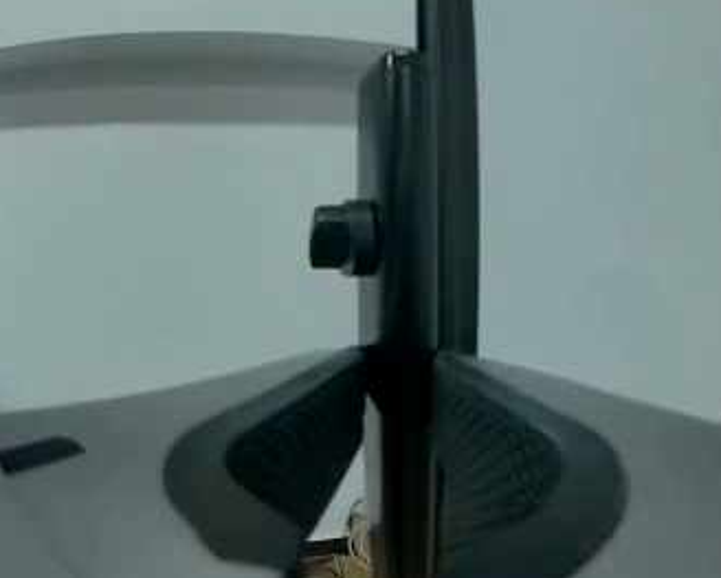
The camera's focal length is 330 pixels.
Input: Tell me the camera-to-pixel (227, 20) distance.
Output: 50 centimeters
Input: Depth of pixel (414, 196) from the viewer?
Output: 10 centimeters
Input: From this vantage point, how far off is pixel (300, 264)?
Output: 79 centimeters
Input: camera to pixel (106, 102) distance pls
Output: 61 centimeters
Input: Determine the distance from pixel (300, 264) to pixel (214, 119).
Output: 39 centimeters
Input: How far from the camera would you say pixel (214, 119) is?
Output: 67 centimeters
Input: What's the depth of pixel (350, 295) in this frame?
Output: 83 centimeters
